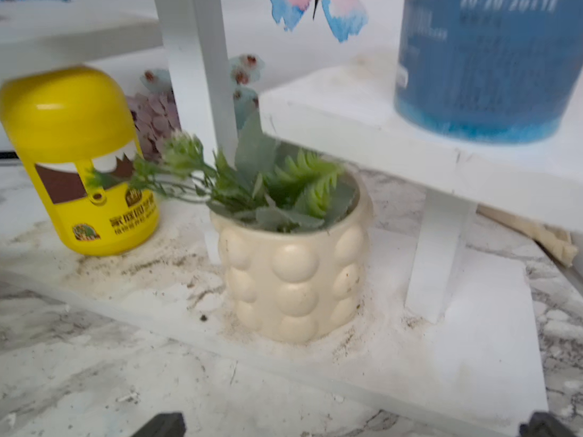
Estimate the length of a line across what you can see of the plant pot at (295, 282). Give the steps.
Actual size ≈ 8.8 cm
Edge pixels: (226, 290), (368, 239)
Size in the image = sqrt((368 - 226)^2 + (290 - 239)^2) = 151 px
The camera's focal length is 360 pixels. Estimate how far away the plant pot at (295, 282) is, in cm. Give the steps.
Distance from the camera = focal length * actual size / size in the image = 360 * 8.8 / 151 = 21.0 cm
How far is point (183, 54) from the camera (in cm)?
19.5
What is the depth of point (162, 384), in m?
0.222
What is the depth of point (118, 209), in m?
0.264
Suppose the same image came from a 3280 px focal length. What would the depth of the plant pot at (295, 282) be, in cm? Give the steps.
Distance from the camera = focal length * actual size / size in the image = 3280 * 8.8 / 151 = 191.2 cm
